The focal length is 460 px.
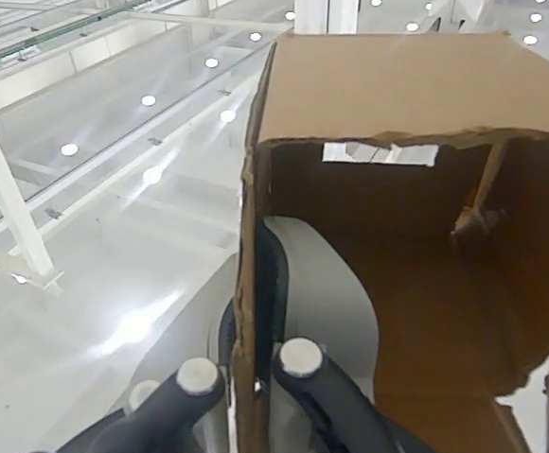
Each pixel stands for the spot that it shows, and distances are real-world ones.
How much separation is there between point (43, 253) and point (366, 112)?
4340 mm

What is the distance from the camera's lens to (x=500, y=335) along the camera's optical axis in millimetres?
163

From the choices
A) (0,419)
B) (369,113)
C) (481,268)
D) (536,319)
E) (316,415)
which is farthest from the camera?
(0,419)

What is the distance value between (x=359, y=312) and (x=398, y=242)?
0.346 ft

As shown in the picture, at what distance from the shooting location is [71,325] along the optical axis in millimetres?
4433

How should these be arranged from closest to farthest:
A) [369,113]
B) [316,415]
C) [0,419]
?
1. [316,415]
2. [369,113]
3. [0,419]

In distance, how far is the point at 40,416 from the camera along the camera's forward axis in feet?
12.85

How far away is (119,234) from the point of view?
5.15m

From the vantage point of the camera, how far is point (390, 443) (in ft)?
0.23

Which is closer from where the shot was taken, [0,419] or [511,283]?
[511,283]

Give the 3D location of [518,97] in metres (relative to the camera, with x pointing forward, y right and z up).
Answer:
(0.107, 0.055, 0.029)

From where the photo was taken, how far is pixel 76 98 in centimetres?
615.7

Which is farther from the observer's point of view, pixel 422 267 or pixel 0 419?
pixel 0 419

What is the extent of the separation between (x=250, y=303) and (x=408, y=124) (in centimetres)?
4.9

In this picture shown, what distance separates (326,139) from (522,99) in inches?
1.91

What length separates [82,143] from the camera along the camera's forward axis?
225.95 inches

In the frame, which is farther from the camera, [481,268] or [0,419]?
[0,419]

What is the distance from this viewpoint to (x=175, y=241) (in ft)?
17.27

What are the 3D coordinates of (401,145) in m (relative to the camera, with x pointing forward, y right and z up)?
(0.093, 0.026, 0.016)

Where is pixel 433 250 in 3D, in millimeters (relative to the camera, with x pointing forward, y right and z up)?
(192, 67, -10)

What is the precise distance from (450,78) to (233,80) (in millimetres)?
7128

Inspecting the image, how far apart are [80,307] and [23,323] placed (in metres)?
0.59

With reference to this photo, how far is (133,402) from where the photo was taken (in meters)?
0.08
